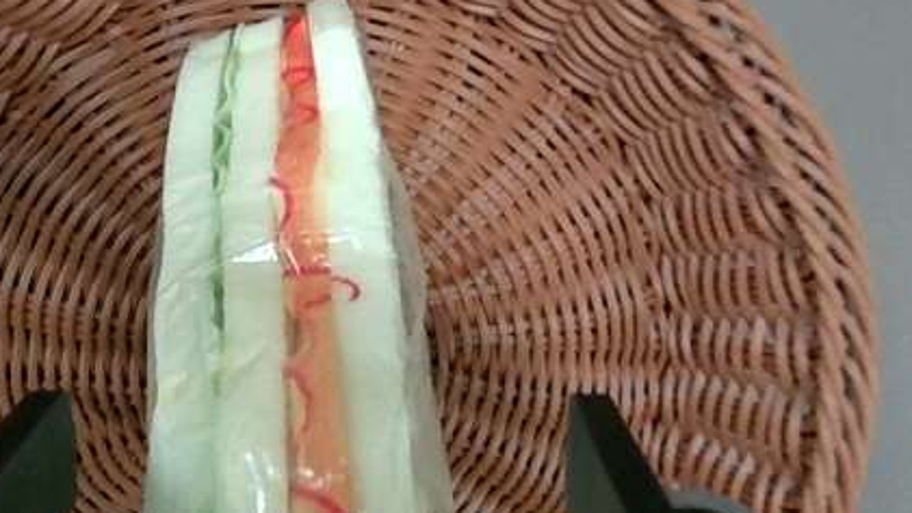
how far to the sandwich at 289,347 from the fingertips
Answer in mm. 17 mm
